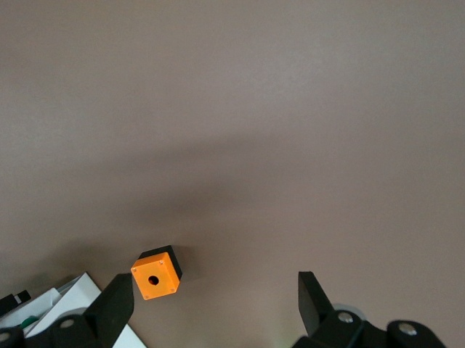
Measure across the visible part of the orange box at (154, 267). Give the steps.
Real size ≈ 9.7 cm
Edges: (150, 251), (163, 295)
Apparent size = √((163 - 150)² + (295 - 251)²) = 46 px
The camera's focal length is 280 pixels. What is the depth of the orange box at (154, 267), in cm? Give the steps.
Distance = focal length · real size / apparent size = 280 · 9.7 / 46 = 59.0 cm
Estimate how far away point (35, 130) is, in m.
0.566
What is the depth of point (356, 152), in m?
0.551
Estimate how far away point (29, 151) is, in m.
0.578
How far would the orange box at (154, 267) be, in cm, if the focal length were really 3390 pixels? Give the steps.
Distance = focal length · real size / apparent size = 3390 · 9.7 / 46 = 714.8 cm
